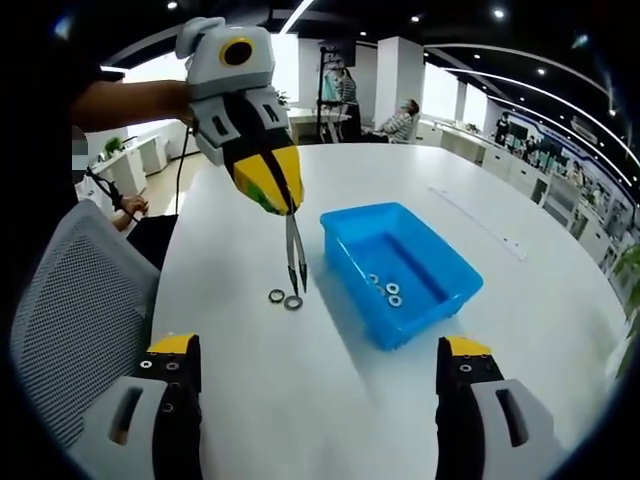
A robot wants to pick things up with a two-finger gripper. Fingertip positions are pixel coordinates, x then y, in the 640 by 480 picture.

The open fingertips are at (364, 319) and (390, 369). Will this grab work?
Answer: No

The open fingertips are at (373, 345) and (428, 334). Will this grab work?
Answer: No

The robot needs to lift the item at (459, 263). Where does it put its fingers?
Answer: [[397, 314], [408, 368]]

